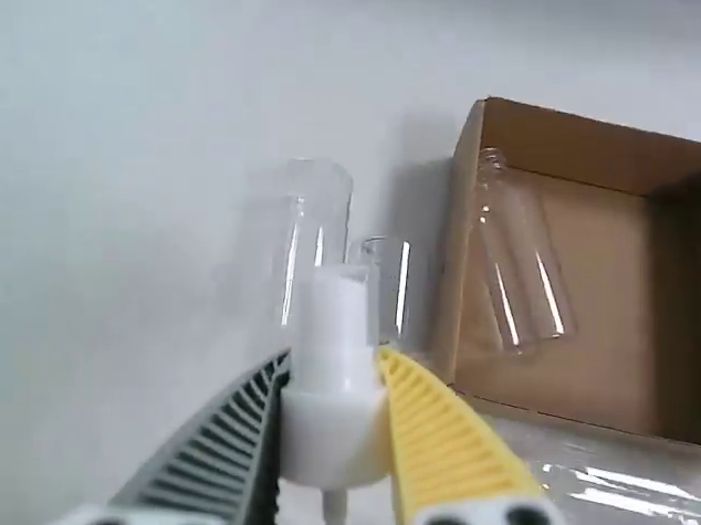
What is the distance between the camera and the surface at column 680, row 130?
13.0 in
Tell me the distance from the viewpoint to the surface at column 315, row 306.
4.4 in
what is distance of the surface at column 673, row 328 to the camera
11.0 in
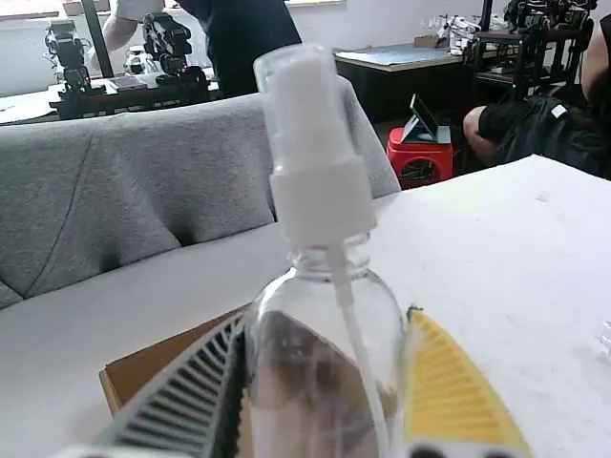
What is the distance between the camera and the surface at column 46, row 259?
19.0 in
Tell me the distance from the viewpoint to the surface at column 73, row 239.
19.1 in
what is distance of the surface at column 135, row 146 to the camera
18.4 in
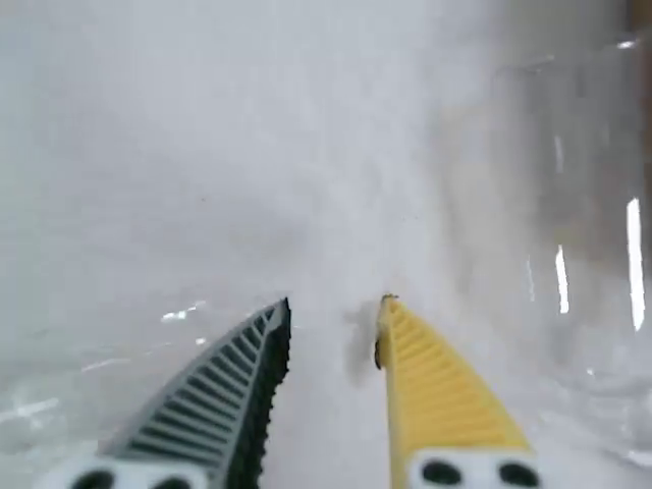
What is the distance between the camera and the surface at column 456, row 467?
3.0 in
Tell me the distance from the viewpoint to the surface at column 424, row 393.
3.8 in
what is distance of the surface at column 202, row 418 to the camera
3.5 in
